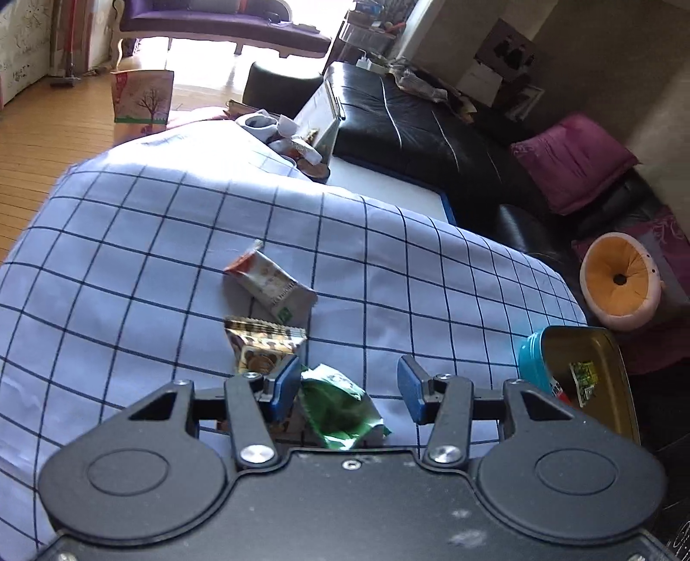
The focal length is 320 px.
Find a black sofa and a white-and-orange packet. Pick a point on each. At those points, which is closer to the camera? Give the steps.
Black sofa: pixel (431, 138), depth ≈ 111.8 cm
White-and-orange packet: pixel (272, 287), depth ≈ 20.6 cm
Comparison: 20.6 < 111.8
Closer to the camera: white-and-orange packet
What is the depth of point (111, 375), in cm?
14.4
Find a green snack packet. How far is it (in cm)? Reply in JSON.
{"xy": [341, 401], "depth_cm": 13.2}
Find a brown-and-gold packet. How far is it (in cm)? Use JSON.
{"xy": [259, 345], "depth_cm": 15.5}
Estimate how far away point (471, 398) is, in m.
0.085
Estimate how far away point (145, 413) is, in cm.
6.9
